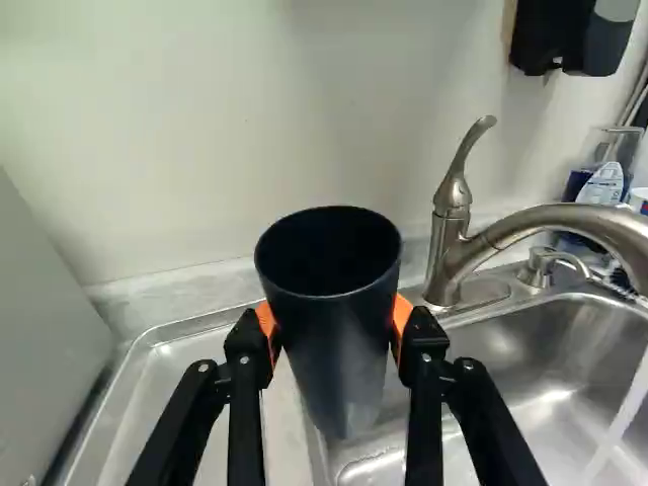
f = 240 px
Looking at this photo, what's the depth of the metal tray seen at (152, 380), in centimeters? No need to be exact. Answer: Around 32 cm.
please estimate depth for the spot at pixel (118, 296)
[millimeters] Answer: The depth is 349 mm.
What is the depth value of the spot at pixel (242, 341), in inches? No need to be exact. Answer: 5 in or so.
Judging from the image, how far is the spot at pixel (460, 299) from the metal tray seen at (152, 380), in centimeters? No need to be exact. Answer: Around 45 cm.
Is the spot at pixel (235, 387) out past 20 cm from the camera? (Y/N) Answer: N
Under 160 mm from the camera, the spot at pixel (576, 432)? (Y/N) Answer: N
